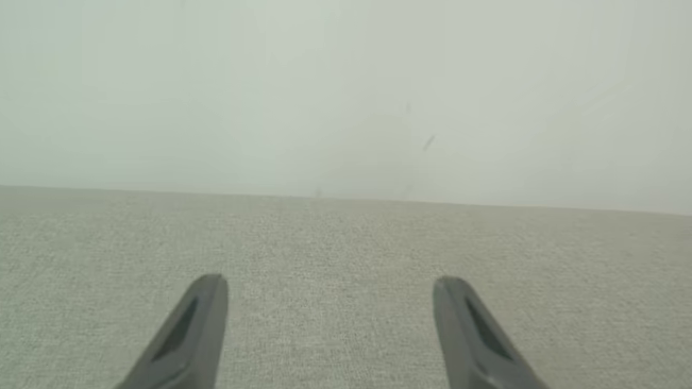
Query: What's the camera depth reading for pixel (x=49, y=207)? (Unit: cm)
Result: approximately 34.4 cm
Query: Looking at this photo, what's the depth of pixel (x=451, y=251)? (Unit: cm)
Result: approximately 34.8 cm
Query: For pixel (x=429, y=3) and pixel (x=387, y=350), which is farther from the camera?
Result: pixel (x=429, y=3)
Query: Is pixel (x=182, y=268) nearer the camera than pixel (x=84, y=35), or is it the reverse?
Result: pixel (x=182, y=268)
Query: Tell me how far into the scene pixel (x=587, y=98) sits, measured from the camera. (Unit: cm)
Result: approximately 62.6 cm
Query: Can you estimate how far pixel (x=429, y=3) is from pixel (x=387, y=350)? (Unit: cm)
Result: approximately 41.0 cm
